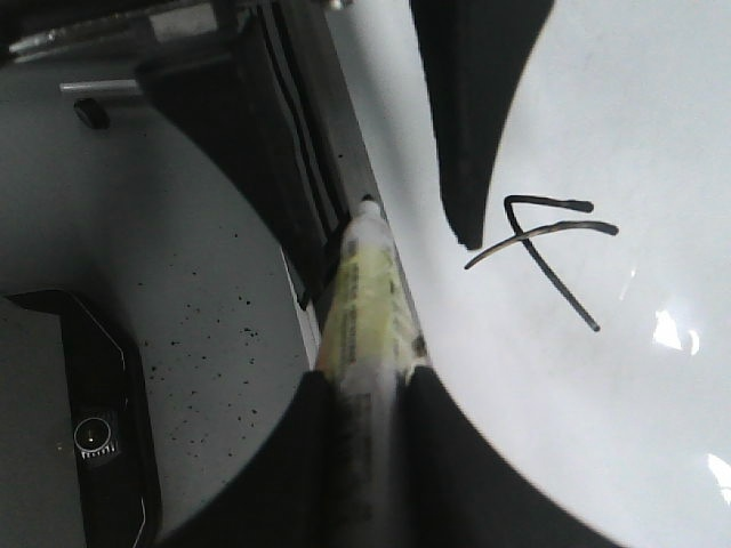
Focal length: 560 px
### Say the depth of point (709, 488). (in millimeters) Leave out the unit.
211

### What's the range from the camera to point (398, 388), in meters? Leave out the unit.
0.107

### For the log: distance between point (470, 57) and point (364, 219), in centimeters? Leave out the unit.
5.6

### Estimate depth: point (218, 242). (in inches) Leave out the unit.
45.1

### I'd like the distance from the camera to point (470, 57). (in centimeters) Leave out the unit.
11.4

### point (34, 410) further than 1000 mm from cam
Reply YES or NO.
NO.

